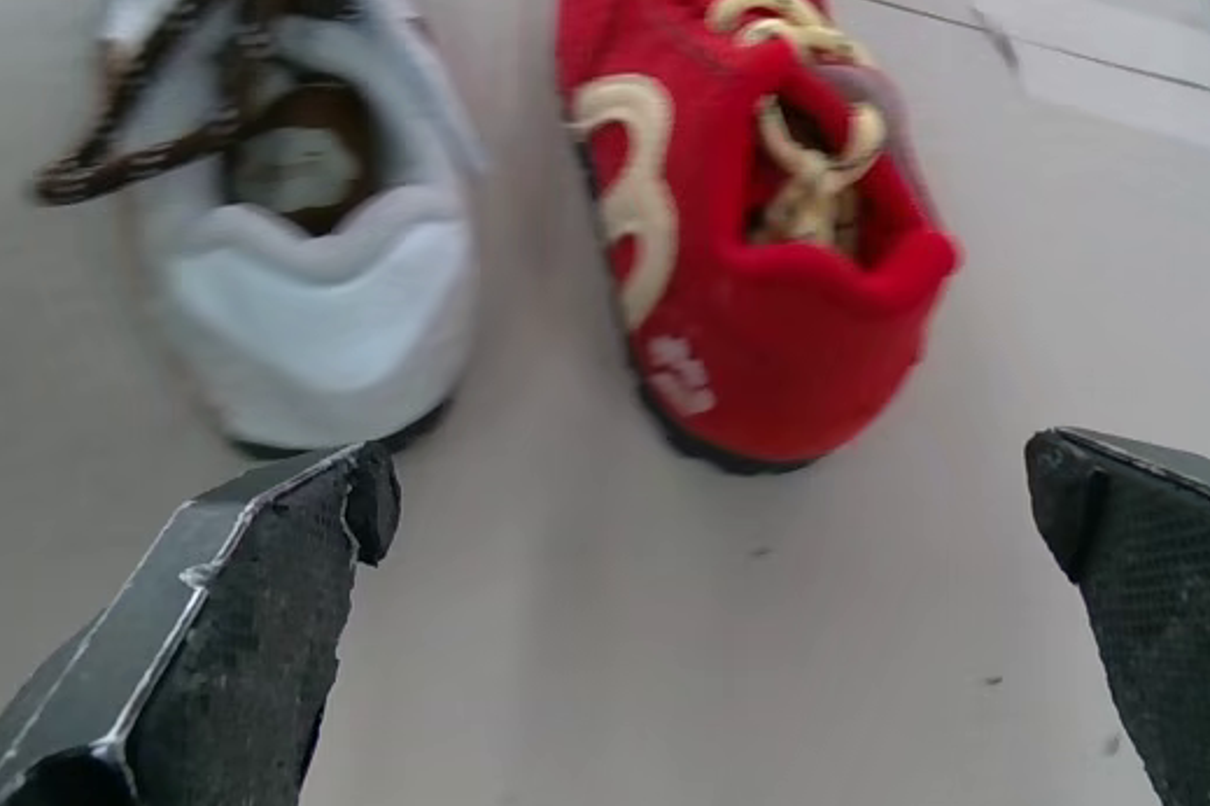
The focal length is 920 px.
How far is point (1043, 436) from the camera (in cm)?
10.0
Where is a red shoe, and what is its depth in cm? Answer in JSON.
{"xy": [782, 262], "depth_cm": 17.2}
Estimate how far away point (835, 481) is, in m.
0.198
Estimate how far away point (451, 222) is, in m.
0.179
